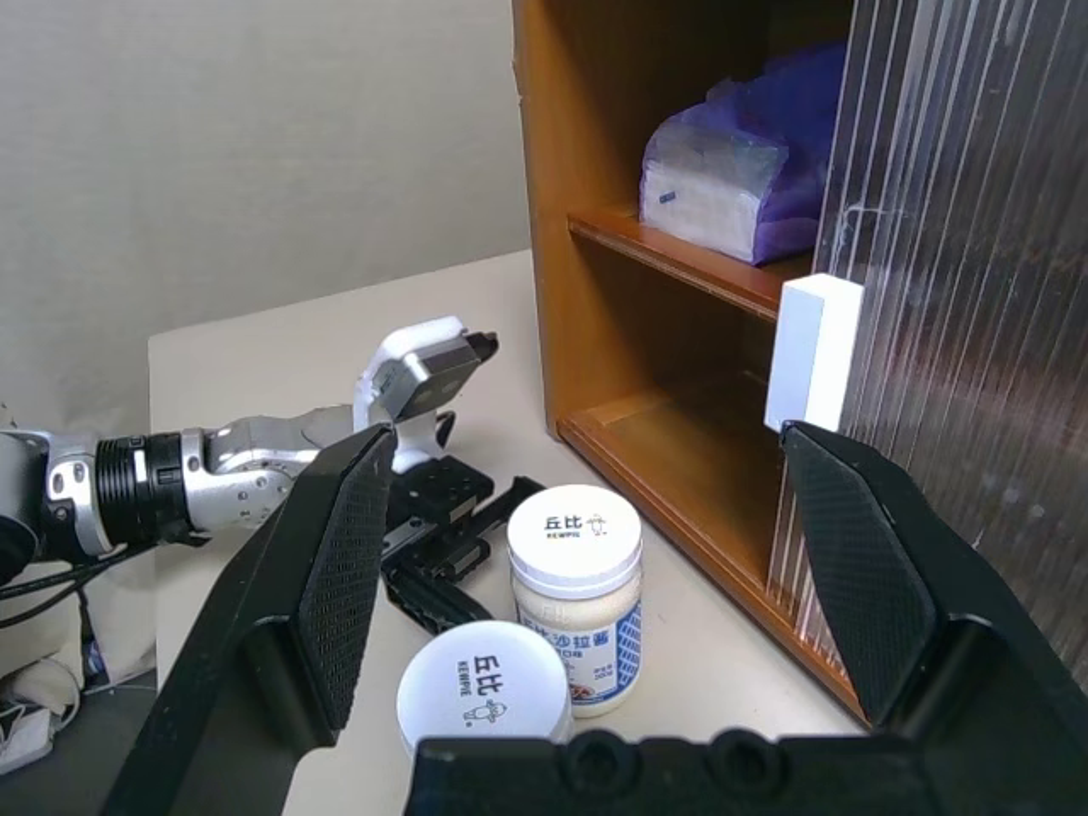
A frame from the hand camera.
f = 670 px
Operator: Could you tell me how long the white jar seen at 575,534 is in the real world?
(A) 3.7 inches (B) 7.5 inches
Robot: A
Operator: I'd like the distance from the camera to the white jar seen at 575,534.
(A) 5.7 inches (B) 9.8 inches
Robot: B
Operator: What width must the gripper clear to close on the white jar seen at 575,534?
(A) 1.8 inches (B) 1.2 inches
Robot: A
